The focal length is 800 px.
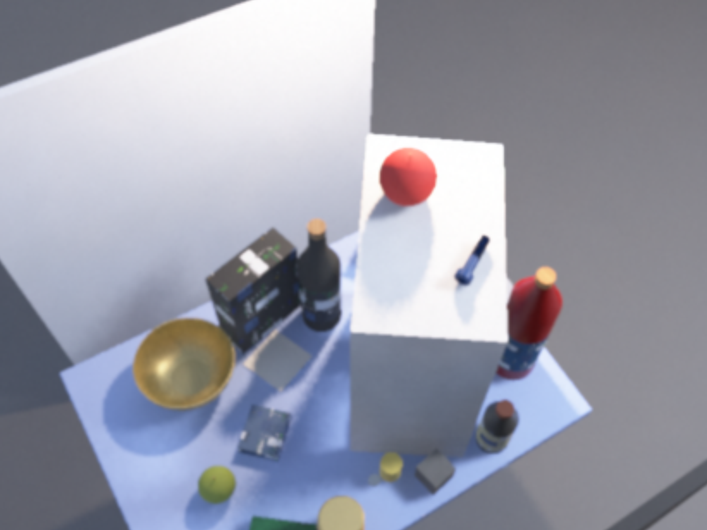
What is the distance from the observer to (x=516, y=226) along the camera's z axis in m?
2.446

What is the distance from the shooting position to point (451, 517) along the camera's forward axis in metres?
1.981

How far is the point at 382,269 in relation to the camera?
3.468 feet

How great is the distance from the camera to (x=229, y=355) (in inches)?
57.27

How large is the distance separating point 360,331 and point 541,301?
0.380 meters

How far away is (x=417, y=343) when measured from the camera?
3.356ft

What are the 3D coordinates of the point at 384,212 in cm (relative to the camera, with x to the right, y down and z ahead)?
(4.3, -7.2, 110.5)

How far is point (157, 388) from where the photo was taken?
1448 millimetres

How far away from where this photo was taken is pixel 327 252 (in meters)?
1.343

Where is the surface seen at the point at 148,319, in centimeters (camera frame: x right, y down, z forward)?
(-49.8, 13.3, 199.7)

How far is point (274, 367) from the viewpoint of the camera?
148.4cm

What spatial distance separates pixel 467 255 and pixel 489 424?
37.8cm

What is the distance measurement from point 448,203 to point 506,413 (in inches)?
15.29

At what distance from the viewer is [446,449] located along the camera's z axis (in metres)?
1.367

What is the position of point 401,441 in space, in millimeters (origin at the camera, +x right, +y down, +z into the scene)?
(82, 298, 1344)

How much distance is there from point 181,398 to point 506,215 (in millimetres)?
1342

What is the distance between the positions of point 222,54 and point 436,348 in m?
0.730
